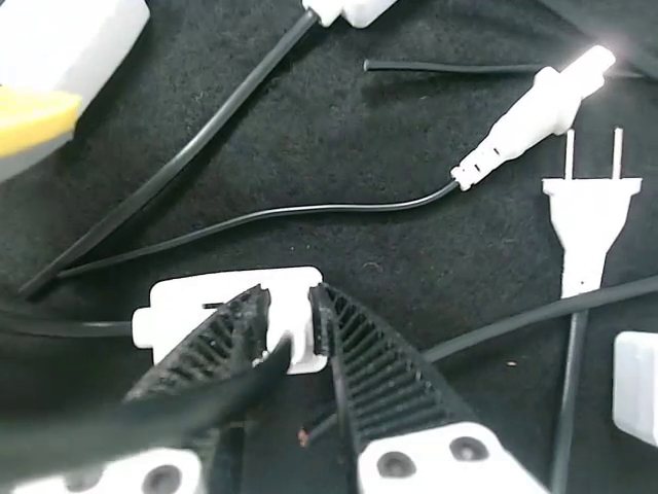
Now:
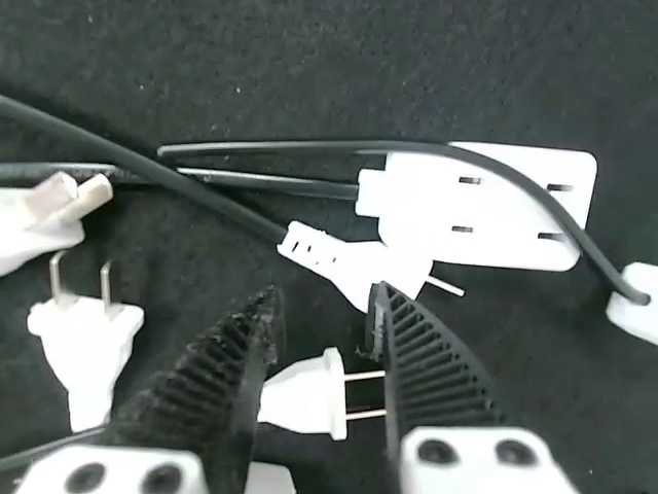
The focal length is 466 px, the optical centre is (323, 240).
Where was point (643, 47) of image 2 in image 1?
out of view
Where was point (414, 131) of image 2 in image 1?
out of view
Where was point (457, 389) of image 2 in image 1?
on the gripper
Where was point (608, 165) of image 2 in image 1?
out of view
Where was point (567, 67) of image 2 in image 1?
out of view
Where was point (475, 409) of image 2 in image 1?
on the gripper
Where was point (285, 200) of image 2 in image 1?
out of view
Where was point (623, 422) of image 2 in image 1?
out of view
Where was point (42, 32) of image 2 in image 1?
out of view
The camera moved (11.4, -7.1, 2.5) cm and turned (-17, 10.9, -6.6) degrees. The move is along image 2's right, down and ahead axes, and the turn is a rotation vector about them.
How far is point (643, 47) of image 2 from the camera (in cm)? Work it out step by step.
Match in image 1: out of view, so can't triangulate
Depth ≈ 13.0 cm
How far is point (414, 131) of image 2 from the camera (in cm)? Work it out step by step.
Match in image 1: out of view, so can't triangulate
Depth ≈ 12.6 cm
